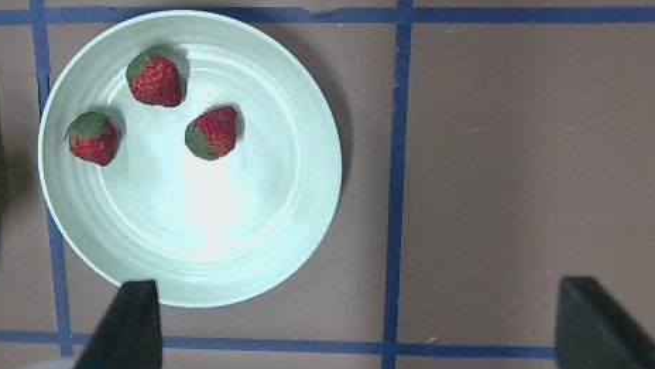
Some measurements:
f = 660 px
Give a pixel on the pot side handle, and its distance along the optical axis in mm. This photo doesn't show any pot side handle.
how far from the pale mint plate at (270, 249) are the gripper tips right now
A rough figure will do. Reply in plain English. The gap between the jaw tips and the pale mint plate at (270, 249) is about 299 millimetres.
